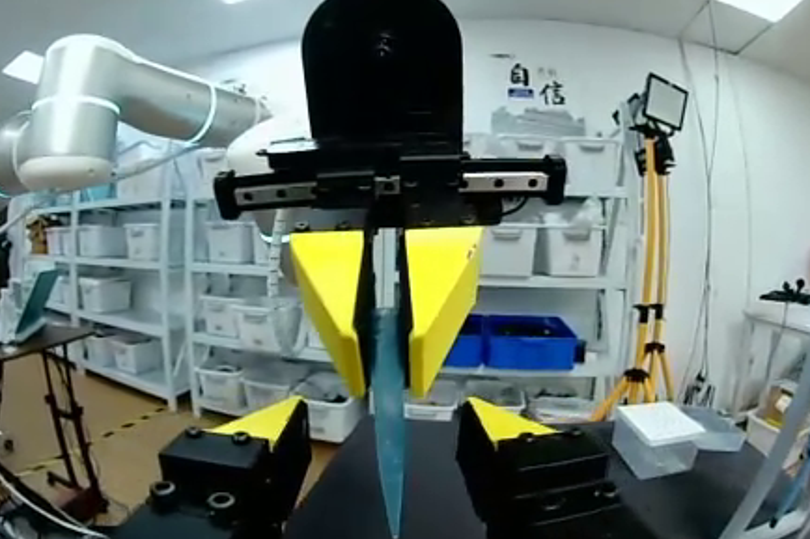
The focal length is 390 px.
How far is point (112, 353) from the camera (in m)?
2.390
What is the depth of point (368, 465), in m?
0.507
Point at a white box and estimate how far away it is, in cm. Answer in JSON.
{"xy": [510, 245], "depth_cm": 163.3}
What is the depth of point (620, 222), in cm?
187.7
